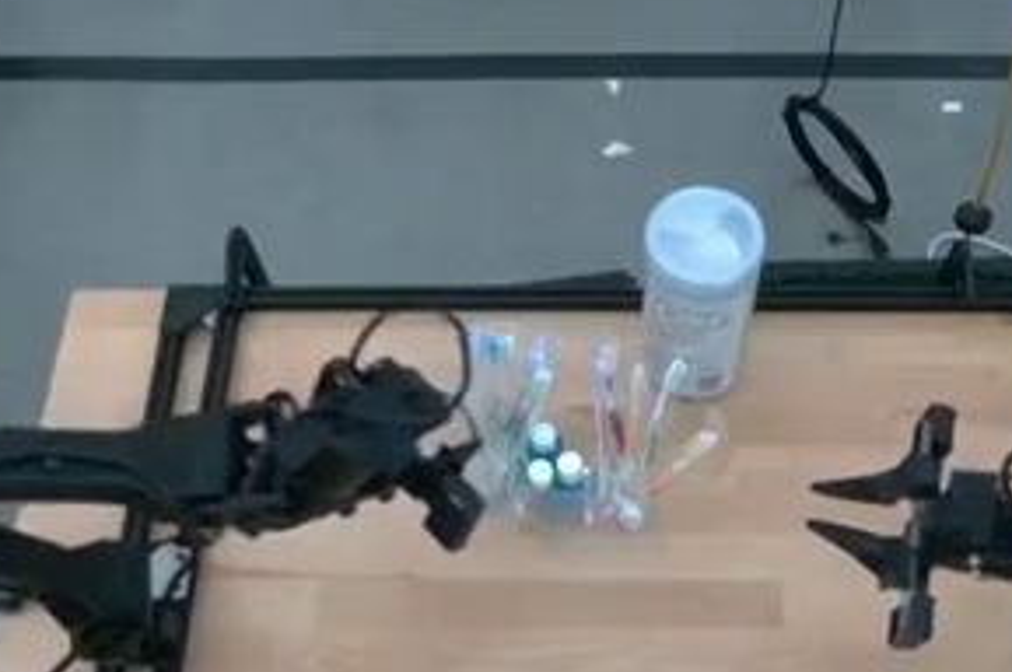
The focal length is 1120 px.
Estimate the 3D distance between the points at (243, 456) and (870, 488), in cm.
44.4
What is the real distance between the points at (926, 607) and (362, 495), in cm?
41.6
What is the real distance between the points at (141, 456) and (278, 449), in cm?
8.7
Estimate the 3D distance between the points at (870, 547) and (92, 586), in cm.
60.8
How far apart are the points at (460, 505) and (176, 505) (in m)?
0.203
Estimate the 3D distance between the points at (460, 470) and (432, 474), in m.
0.022
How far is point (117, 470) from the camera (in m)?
0.727
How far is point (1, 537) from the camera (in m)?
0.828
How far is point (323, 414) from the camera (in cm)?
73.2
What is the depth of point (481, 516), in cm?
85.6
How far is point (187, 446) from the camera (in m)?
0.746
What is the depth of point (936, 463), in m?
0.814
